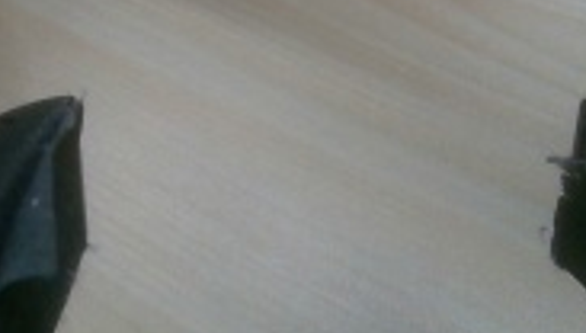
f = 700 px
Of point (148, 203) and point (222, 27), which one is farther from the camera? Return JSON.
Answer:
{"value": "point (222, 27)"}
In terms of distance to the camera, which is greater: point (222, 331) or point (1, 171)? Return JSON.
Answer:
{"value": "point (222, 331)"}
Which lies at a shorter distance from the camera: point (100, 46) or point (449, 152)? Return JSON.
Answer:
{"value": "point (449, 152)"}
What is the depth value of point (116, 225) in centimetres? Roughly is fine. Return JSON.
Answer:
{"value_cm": 16}
